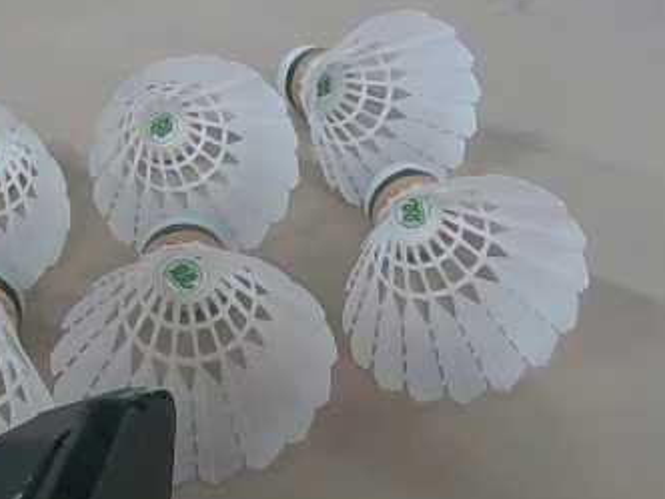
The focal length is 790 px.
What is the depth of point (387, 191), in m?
0.237
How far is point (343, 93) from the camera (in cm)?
26.2
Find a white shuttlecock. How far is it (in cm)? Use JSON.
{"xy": [387, 97], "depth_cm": 25.5}
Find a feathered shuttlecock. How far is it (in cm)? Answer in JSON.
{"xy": [201, 321], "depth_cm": 19.1}
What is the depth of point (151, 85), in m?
0.241
